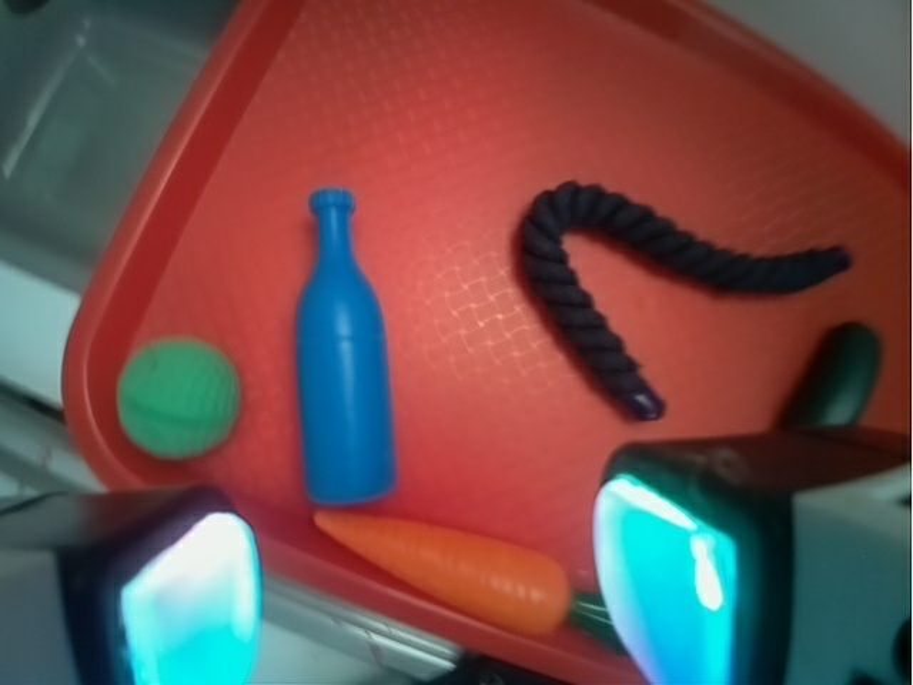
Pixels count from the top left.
<question>Give your best guess for how wide the blue bottle is. Measure in cm. Roughly is fine. Leave out the unit.</question>
<answer>3</answer>
<question>What is the maximum extent of the blue bottle? Measure in cm. Roughly is fine. Leave out the unit.</question>
<answer>11</answer>
<question>how far away is the blue bottle from the camera in this shot
Measure in cm. Roughly is fine. Leave out the unit.</question>
<answer>16</answer>
<question>Estimate the green ball's real width, not how big it looks in the image. Measure in cm. Roughly is fine. Leave out the unit.</question>
<answer>4</answer>
